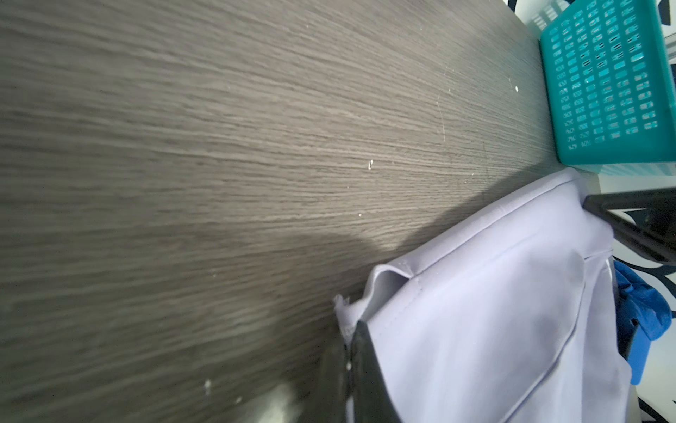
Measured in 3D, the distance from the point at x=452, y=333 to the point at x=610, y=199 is 26.0 cm.
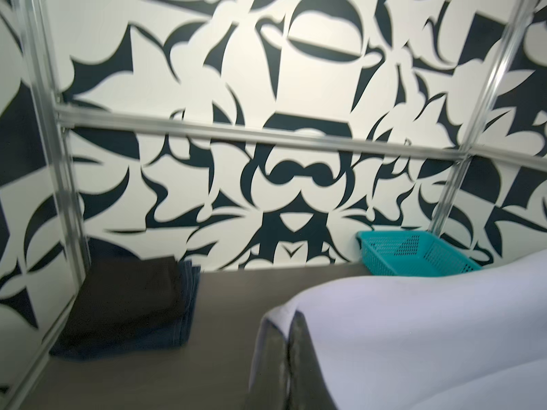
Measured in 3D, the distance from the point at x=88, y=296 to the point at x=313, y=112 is 65.6 cm.
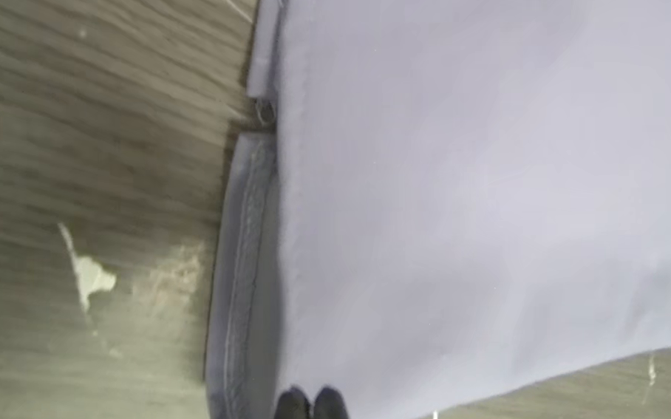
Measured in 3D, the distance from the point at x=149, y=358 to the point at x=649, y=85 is 15.6 cm.
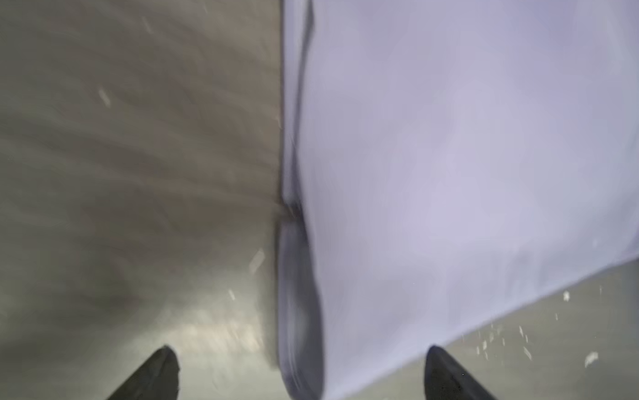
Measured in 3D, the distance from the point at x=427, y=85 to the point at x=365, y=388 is 15.3 cm.
